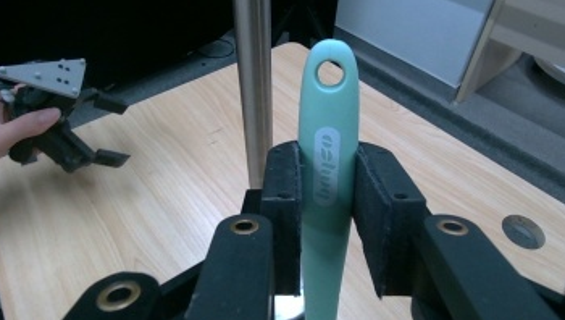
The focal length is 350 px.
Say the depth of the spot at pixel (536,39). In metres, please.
1.170 metres

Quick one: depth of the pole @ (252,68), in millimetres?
184 millimetres

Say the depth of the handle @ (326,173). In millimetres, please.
101 millimetres

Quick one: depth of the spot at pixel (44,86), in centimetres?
36.3 centimetres

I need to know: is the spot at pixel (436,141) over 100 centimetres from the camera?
no

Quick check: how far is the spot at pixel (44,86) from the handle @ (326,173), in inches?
14.8 inches

